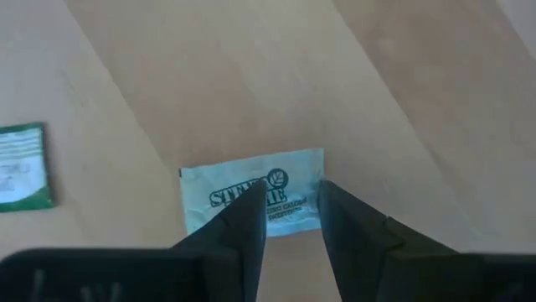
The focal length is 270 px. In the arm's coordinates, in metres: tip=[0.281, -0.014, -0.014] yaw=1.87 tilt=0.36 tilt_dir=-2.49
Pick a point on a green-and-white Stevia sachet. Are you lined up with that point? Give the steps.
Green-and-white Stevia sachet: at (25, 191)
Spot straight below the gripper: (294, 197)
Gap right in the image ≈ -0.116 m
Gap up in the image ≈ 0.000 m
Image right, in the arm's axes = (cos(yaw), sin(yaw)) = (cos(1.87), sin(1.87)) = (-0.295, 0.956)
Image up, in the arm's axes = (-sin(yaw), cos(yaw)) = (-0.956, -0.295)
Move = gap right × image right + gap up × image up = -0.116 × (-0.295, 0.956) + 0.000 × (-0.956, -0.295) = (0.034, -0.111) m
Target = tip + move = (0.281, -0.014) + (0.034, -0.111) = (0.315, -0.125) m
Length of the move = √(0.034² + (-0.111)²) = 0.116 m
Lined up (within 0.02 m)? 0.116 ≥ 0.02, so no
